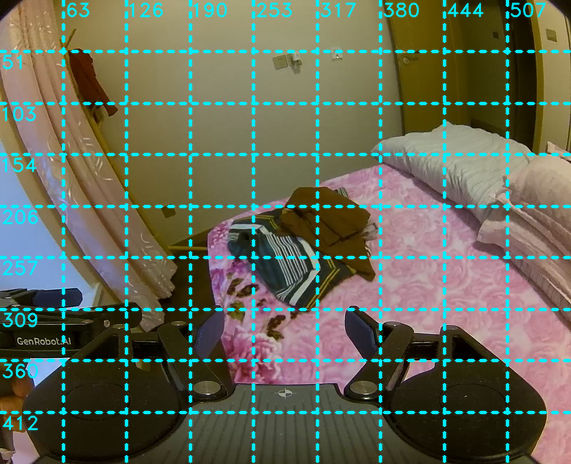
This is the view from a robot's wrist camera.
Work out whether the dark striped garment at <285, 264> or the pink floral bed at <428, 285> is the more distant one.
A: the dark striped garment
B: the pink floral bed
A
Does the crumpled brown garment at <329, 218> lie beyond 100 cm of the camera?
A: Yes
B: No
B
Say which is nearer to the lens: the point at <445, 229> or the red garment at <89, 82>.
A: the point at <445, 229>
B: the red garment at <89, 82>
A
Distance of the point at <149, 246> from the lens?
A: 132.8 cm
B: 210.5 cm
A
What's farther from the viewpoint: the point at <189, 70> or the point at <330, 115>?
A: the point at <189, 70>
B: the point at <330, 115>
B
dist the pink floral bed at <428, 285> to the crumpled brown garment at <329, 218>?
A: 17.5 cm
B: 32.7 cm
B
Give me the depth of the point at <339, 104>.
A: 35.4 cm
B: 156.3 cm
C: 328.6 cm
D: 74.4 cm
B
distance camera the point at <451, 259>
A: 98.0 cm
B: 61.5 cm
B
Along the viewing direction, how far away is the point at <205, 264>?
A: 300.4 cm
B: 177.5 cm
B
